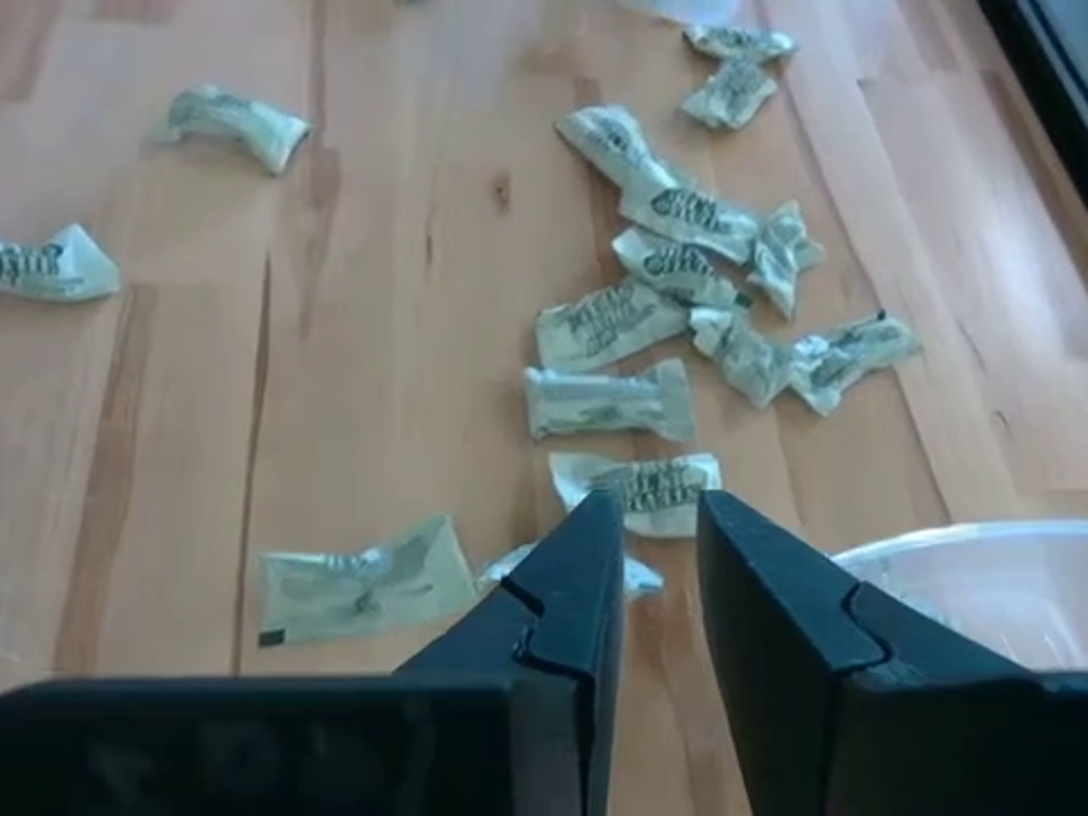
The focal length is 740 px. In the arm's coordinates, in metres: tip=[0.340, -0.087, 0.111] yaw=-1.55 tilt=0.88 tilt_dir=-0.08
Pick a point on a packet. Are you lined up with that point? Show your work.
Packet: at (663, 483)
Going straight down, the gripper lands at: (586, 672)
Gap right in the image ≈ 0.022 m
Gap up in the image ≈ 0.056 m
Image right, in the arm's axes = (cos(yaw), sin(yaw)) = (cos(-1.55), sin(-1.55)) = (0.021, -1.000)
Image up, in the arm's axes = (-sin(yaw), cos(yaw)) = (1.000, 0.021)
Move = gap right × image right + gap up × image up = 0.022 × (0.021, -1.000) + 0.056 × (1.000, 0.021) = (0.056, -0.021) m
Goal = tip + move = (0.340, -0.087) + (0.056, -0.021) = (0.396, -0.108) m
Distance to move = √(0.056² + (-0.021)²) = 0.060 m
Lined up (within 0.02 m)? 0.060 ≥ 0.02, so no
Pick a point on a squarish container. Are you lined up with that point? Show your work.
Squarish container: at (1075, 592)
Going straight down, the gripper lands at: (586, 672)
Gap right in the image ≈ 0.169 m
Gap up in the image ≈ 0.030 m
Image right, in the arm's axes = (cos(yaw), sin(yaw)) = (cos(-1.55), sin(-1.55)) = (0.021, -1.000)
Image up, in the arm's axes = (-sin(yaw), cos(yaw)) = (1.000, 0.021)
Move = gap right × image right + gap up × image up = 0.169 × (0.021, -1.000) + 0.030 × (1.000, 0.021) = (0.034, -0.168) m
Goal = tip + move = (0.340, -0.087) + (0.034, -0.168) = (0.374, -0.255) m
Distance to move = √(0.034² + (-0.168)²) = 0.171 m
Lined up (within 0.02 m)? 0.171 ≥ 0.02, so no
